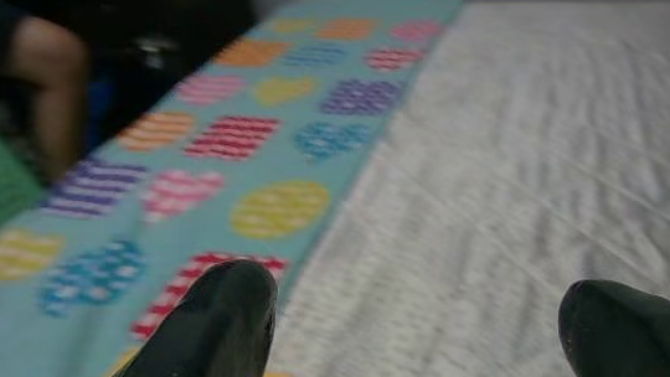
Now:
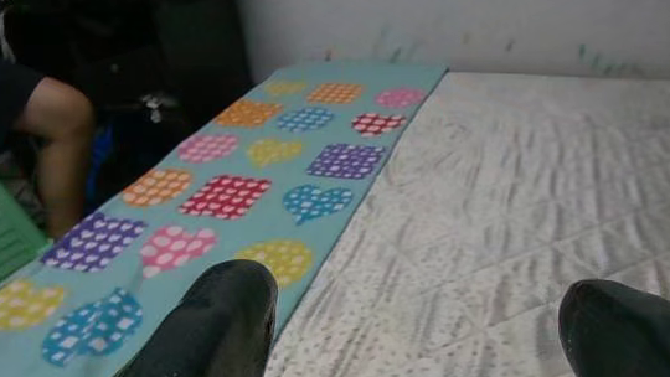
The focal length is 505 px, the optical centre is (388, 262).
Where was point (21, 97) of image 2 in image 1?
[8, 38]
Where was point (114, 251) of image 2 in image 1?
[114, 197]
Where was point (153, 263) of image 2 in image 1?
[156, 209]
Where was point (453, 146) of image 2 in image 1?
[477, 78]
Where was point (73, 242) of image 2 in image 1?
[71, 189]
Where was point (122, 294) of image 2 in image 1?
[123, 241]
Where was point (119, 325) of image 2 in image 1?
[121, 274]
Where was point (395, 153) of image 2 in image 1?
[413, 88]
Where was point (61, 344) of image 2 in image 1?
[59, 293]
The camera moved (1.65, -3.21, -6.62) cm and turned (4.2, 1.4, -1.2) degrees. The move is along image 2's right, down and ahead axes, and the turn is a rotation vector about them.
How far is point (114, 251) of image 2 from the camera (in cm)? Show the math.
Same point in image 1: (114, 197)
Lens distortion: small
Without the rotation = (114, 197) rotated by (-4.2, -1.4, 1.2) degrees = (101, 228)
Disparity in y = 228 - 251 = -23 px
Pixels from centre = 228 - 262 = -34 px
Depth = (focal length × move down - pixels from centre × move ahead) / disparity = (505 × (-3.21) - (-34) × (-6.62)) / (-23) = (-1621.05 - 225.08) / (-23) = -1846.13 / (-23) = 80.3 cm
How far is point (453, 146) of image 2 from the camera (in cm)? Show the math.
Same point in image 1: (477, 78)
Lens distortion: small
Without the rotation = (477, 78) rotated by (-4.2, -1.4, 1.2) degrees = (466, 121)
Disparity in y = 121 - 146 = -25 px
Pixels from centre = 121 - 262 = -141 px
Depth = (focal length × move down - pixels from centre × move ahead) / disparity = (505 × (-3.21) - (-141) × (-6.62)) / (-25) = (-1621.05 - 933.42) / (-25) = -2554.47 / (-25) = 102.2 cm
